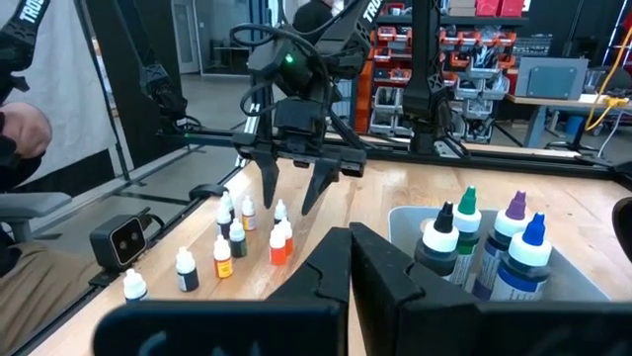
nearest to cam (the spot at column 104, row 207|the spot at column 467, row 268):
the spot at column 467, row 268
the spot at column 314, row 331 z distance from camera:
4 cm
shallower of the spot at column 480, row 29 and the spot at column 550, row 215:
the spot at column 550, row 215
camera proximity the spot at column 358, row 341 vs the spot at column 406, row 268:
the spot at column 406, row 268
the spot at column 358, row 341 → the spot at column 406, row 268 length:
24 cm
